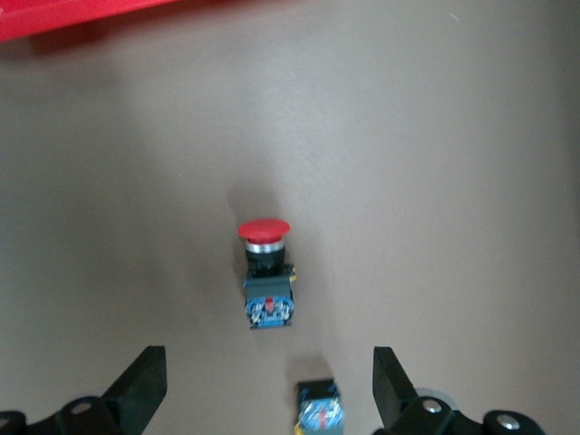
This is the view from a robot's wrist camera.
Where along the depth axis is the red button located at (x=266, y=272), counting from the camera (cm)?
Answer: approximately 26 cm
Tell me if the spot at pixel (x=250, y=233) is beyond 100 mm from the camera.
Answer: yes
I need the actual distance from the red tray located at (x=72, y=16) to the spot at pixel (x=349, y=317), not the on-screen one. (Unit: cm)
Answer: approximately 29 cm
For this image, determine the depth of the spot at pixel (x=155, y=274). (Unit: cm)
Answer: approximately 28 cm
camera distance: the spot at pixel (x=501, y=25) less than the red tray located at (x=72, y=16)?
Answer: no
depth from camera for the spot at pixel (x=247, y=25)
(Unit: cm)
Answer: approximately 25 cm
